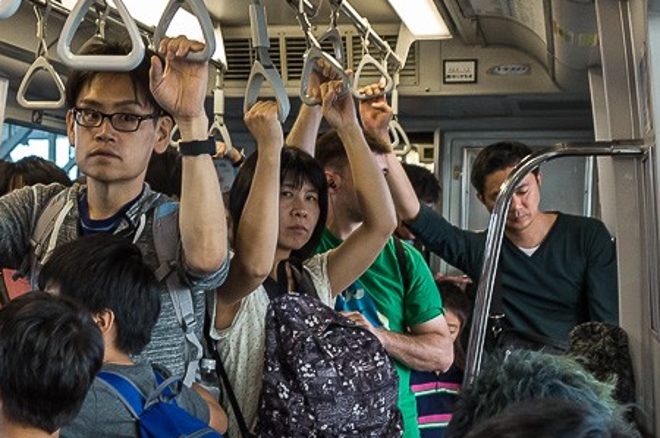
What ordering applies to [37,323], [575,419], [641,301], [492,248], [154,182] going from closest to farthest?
[575,419]
[37,323]
[492,248]
[641,301]
[154,182]

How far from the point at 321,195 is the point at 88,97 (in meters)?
0.69

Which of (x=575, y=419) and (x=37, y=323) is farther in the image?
(x=37, y=323)

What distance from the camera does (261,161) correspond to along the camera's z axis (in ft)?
8.20

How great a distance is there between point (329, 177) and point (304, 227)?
1.87 feet

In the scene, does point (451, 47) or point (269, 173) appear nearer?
point (269, 173)

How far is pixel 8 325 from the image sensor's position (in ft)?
6.59

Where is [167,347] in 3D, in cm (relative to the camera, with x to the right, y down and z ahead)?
(-34, 27, 244)

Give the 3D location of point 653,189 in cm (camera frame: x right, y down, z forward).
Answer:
(83, -8, 292)

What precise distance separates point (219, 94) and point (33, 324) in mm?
3396

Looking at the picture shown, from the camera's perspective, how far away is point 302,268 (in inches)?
115

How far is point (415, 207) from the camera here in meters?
3.87

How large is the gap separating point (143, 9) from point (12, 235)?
3897mm

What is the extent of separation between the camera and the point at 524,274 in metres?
3.75

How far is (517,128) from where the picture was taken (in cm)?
851

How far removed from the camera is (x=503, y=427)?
4.95 ft

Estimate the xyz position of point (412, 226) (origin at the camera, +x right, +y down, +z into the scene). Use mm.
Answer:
(292, 25, 4020)

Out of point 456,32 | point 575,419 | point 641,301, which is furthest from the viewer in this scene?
point 456,32

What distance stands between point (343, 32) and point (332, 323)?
5.03 meters

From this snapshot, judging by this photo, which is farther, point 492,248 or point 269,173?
point 492,248

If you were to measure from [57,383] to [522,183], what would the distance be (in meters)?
2.07

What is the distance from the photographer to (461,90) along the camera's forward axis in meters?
7.30

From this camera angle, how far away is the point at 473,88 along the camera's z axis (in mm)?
7272
